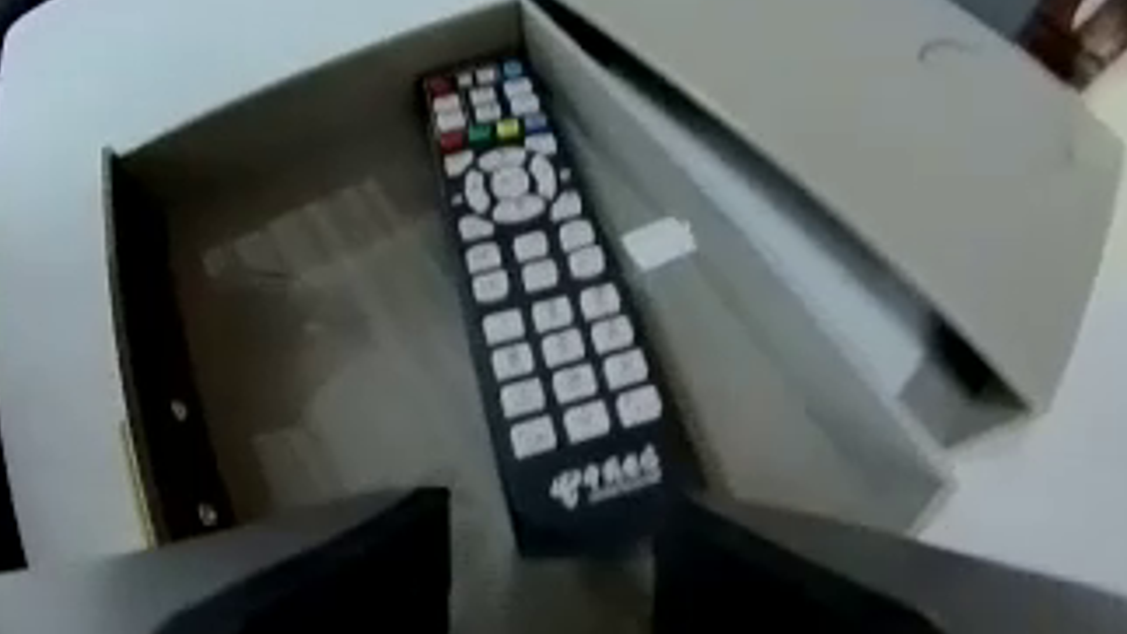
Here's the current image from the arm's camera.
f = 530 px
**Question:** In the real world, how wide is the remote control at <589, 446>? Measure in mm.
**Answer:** 47 mm

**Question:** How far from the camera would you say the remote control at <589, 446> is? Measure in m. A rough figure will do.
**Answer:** 0.14 m

